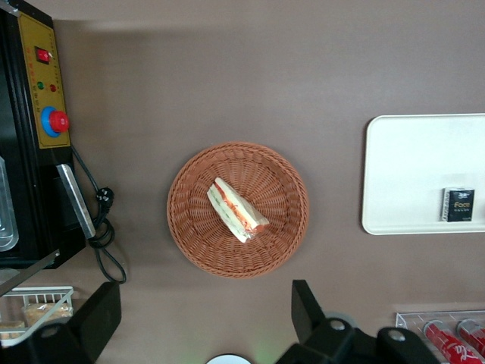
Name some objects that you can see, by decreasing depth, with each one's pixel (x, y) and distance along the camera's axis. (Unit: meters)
1. clear plastic bin: [415, 322], 0.721 m
2. white wire basket: [13, 303], 0.715 m
3. packaged bread: [33, 312], 0.692 m
4. red soda can: [454, 349], 0.647 m
5. white tray: [410, 160], 0.644 m
6. small black box: [457, 202], 0.644 m
7. brown wicker basket: [258, 173], 0.639 m
8. wrapped sandwich: [239, 216], 0.559 m
9. clear plastic bin: [9, 236], 0.543 m
10. black toaster oven: [39, 218], 0.536 m

